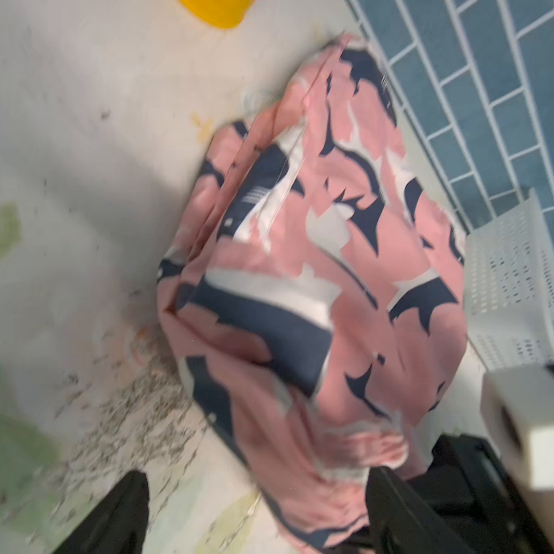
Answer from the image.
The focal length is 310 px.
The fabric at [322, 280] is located 0.146 metres from the end effector's fingertips.
